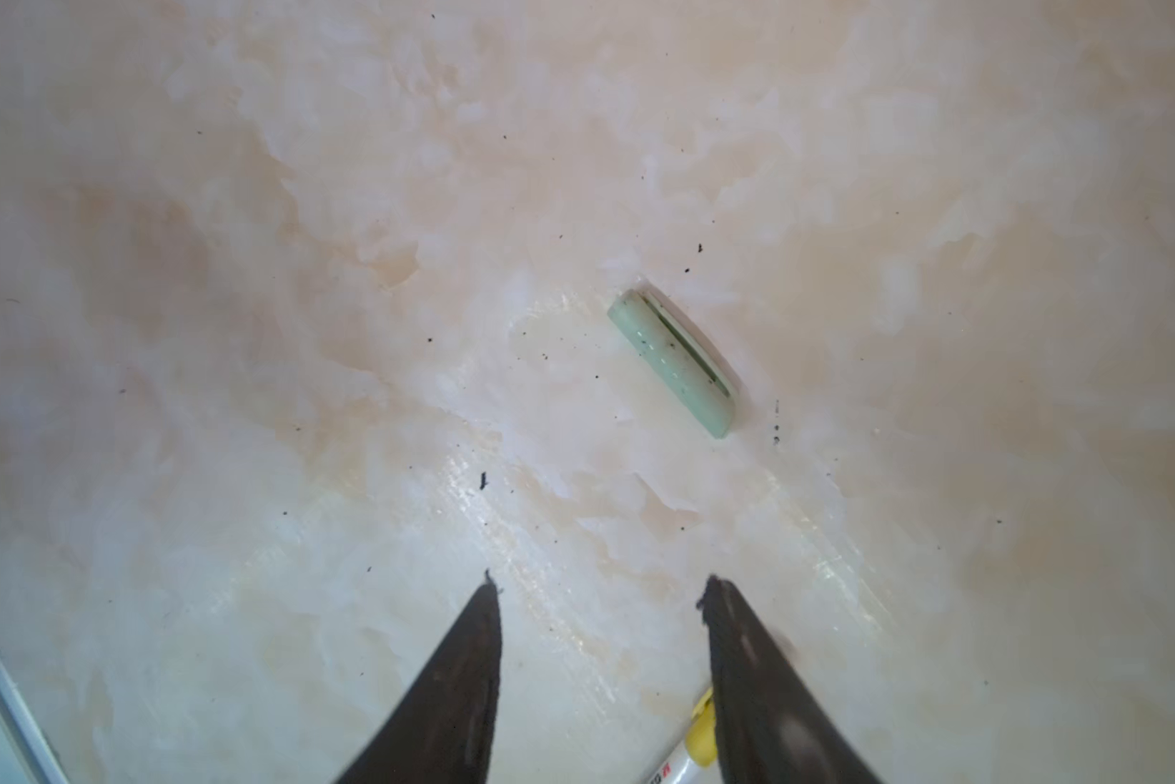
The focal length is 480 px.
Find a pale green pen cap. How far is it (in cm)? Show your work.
Location: (664, 344)
Edge pixels: (620, 295), (732, 418)
Size in the image = √((732 − 620)² + (418 − 295)²) = 166 px
Physical size ≈ 5.5 cm
Distance from the camera = focal length × physical size ÷ size in the image = 480 × 5.5 ÷ 166 = 15.9 cm
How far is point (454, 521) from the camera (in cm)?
19.2
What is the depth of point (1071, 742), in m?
0.154
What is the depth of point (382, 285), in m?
0.199
